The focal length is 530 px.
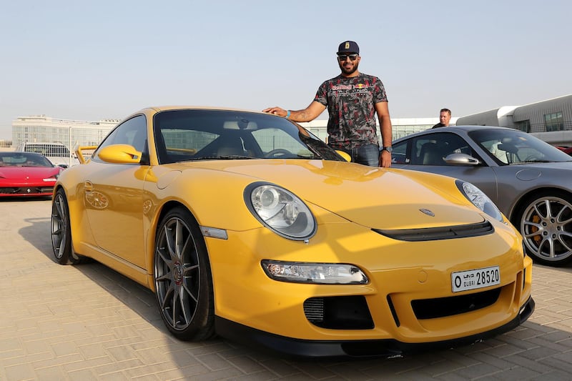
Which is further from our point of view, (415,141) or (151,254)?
(415,141)

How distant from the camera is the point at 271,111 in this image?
4598 millimetres

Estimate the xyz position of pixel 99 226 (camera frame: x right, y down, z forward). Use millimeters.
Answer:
(-1428, 278, 4016)

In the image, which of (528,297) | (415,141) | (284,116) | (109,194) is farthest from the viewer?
(415,141)

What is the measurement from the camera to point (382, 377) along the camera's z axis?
2365 millimetres

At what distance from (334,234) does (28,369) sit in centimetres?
159

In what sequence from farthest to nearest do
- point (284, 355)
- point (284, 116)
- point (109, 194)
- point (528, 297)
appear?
point (284, 116) → point (109, 194) → point (528, 297) → point (284, 355)

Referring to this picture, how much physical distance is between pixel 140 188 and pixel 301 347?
1604 mm

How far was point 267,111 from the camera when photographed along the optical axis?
458 centimetres

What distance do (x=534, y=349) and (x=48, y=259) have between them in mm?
4503

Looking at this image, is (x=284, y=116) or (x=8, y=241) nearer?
(x=284, y=116)

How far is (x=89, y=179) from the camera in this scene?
429 cm

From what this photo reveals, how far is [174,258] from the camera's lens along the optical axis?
289 cm

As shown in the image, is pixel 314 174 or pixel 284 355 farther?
pixel 314 174

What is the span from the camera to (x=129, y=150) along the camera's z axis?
3.51 metres

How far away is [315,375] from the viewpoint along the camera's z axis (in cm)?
239

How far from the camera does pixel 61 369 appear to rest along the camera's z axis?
8.23ft

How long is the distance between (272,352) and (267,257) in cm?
41

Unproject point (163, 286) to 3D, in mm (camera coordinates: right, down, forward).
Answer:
(-714, 558, 3062)

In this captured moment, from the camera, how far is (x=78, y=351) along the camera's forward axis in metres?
2.74

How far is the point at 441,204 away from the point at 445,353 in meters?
0.76

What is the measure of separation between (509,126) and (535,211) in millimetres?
60605

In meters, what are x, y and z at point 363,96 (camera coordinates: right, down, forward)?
(0.72, -0.88, 4.91)
